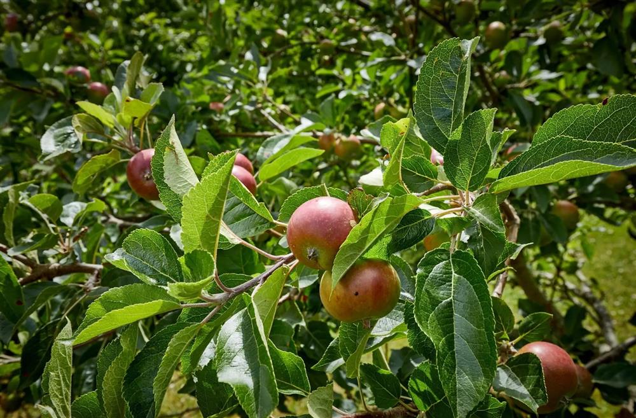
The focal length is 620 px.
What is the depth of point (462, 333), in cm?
40.2
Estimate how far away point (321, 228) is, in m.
0.444
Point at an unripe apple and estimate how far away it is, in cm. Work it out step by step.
Position in the image: (361, 291)
Endpoints: (322, 303), (399, 280)
Apparent span = √((399 − 322)² + (303 − 280)²) = 80 px
True span ≈ 5.9 cm
Depth = focal length × true span / apparent span = 620 × 5.9 / 80 = 45.7 cm
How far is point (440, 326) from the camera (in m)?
0.408
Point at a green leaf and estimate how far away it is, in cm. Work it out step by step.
Position in the image: (444, 91)
Endpoints: (431, 146), (455, 39)
Apparent span = √((455 − 431)² + (146 − 39)²) = 110 px
True span ≈ 8.7 cm
Depth = focal length × true span / apparent span = 620 × 8.7 / 110 = 49.0 cm
